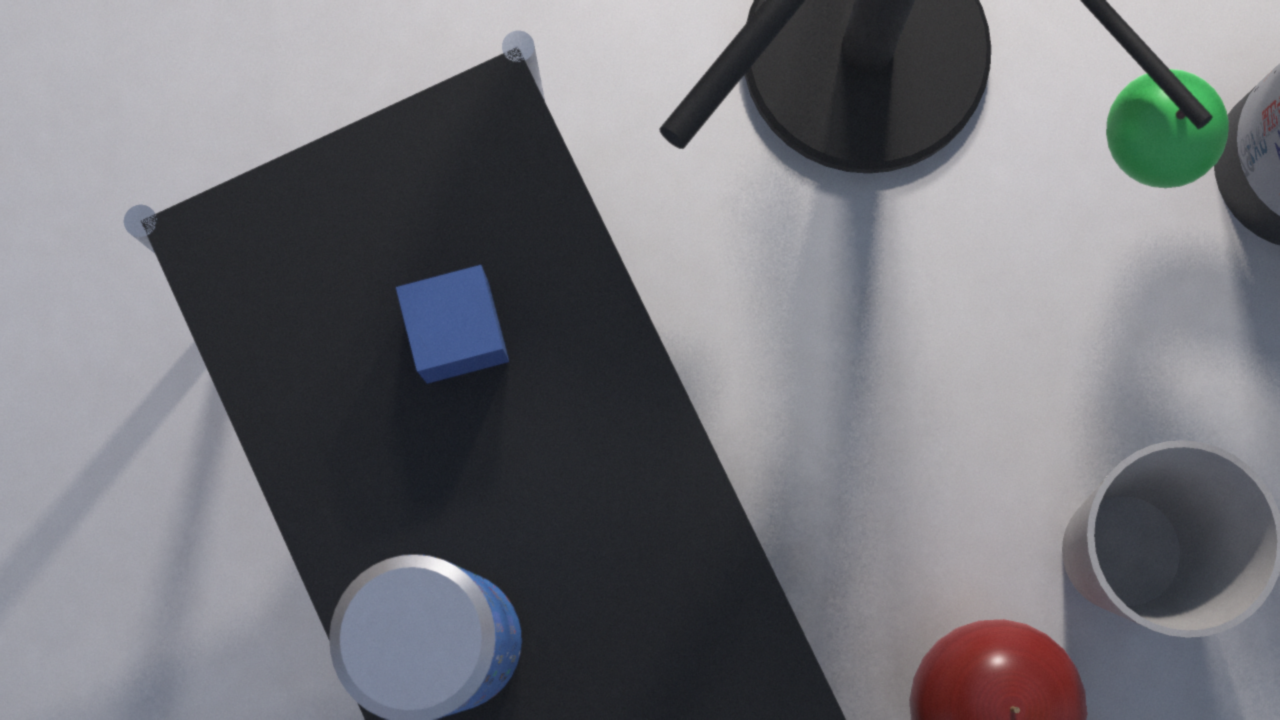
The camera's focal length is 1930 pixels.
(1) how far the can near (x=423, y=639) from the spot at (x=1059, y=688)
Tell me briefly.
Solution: About 363 mm apart.
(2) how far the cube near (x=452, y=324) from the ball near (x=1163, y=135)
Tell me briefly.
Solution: About 268 mm apart.
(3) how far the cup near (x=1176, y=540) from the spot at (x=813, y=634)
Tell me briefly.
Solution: About 182 mm apart.
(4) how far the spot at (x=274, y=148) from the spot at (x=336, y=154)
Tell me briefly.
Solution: About 210 mm apart.
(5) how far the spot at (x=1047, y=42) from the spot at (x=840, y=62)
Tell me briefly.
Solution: About 108 mm apart.
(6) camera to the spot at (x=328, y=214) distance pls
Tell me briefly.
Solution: 770 mm, roughly.
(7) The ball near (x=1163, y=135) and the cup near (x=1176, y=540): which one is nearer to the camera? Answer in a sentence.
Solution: Pretty sure it's the ball.
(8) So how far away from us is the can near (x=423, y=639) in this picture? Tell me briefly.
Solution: About 611 mm.
